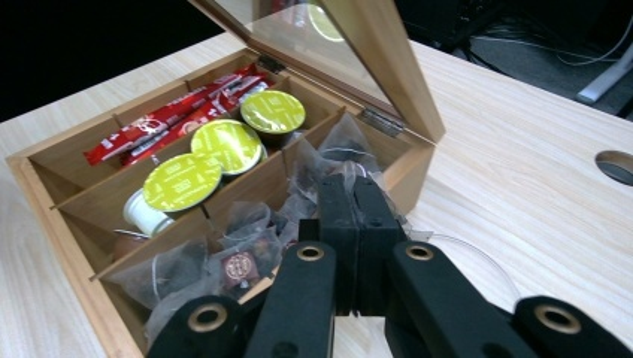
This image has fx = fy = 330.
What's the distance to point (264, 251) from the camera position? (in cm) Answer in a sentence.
The distance between the camera and point (264, 251) comes out to 20.6 cm.

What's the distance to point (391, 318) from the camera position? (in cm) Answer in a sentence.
The distance between the camera and point (391, 318) comes out to 7.6 cm.

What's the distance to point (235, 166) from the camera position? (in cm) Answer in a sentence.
The distance between the camera and point (235, 166) comes out to 24.4 cm.

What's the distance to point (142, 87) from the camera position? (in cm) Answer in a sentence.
The distance between the camera and point (142, 87) comes out to 43.6 cm.

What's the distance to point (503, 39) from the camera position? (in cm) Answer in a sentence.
The distance between the camera and point (503, 39) comes out to 178.4 cm.

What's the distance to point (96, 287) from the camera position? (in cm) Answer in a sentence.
The distance between the camera and point (96, 287) comes out to 17.3 cm.

